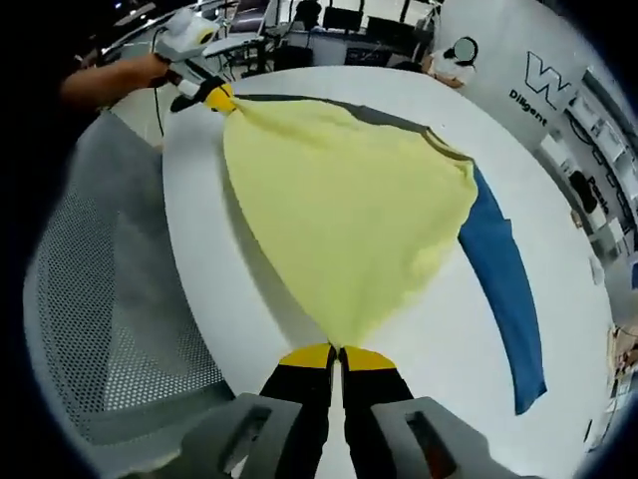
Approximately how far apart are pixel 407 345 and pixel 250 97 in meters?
0.545

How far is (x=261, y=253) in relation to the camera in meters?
0.201

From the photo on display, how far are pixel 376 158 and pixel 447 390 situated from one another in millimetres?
291

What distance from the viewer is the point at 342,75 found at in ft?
1.613

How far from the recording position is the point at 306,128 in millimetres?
260

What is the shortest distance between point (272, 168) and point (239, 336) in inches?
7.33

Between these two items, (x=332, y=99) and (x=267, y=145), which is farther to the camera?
(x=332, y=99)

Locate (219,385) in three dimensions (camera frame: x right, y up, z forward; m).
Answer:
(-0.102, -0.124, 0.145)

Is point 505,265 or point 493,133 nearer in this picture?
point 505,265

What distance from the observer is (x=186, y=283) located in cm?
17.7

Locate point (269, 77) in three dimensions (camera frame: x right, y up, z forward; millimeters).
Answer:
(-179, 507, 443)

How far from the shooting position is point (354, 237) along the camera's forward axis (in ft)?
0.657

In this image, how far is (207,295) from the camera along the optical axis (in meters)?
0.175

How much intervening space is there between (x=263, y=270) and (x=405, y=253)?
0.136 meters

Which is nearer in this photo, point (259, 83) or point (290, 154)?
point (290, 154)

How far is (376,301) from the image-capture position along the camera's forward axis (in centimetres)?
18.2

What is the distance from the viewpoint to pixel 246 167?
0.731ft

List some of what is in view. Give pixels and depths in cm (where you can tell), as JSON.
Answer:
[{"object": "grey mesh chair", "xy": [109, 319]}, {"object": "yellow garment", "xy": [349, 200], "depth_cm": 22.1}, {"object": "blue strip", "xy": [503, 279], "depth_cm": 21.4}]
